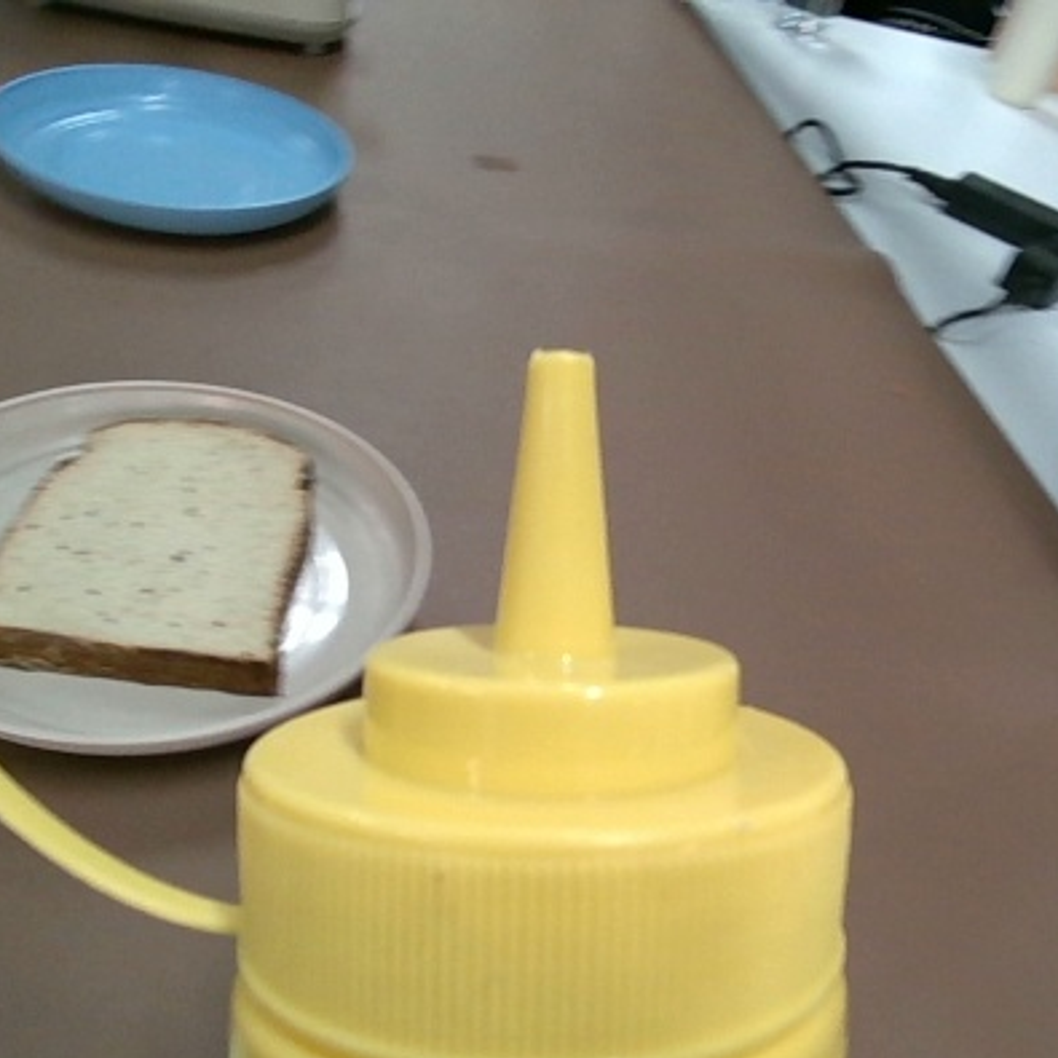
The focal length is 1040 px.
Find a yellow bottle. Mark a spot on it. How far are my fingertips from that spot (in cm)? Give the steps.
Where the fingertips would meet: pixel (575, 1025), depth ≈ 16.4 cm
Yellow bottle: pixel (539, 1005), depth ≈ 8.3 cm
Forward = object depth − fingertip depth = 8.3 − 16.4 = -8.1 cm
Right of the fingertips ≈ 0.2 cm
Down from the fingertips ≈ -3.1 cm
Distance = √(forward² + right² + down²) = √((-8.1)² + 0.2² + (-3.1)²) = 8.7 cm
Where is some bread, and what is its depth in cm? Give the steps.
Location: (145, 563)
Edge pixels: (6, 532), (302, 567)
Span in the image = √((302 − 6)² + (567 − 532)²) = 298 px
True span ≈ 10.4 cm
Distance from the camera = focal length × true span ÷ span in the image = 1040 × 10.4 ÷ 298 = 36.3 cm
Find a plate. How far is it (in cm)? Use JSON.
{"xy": [164, 148], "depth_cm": 62.8}
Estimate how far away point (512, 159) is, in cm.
75.6
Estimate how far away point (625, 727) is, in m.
0.091
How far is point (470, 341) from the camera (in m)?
0.567
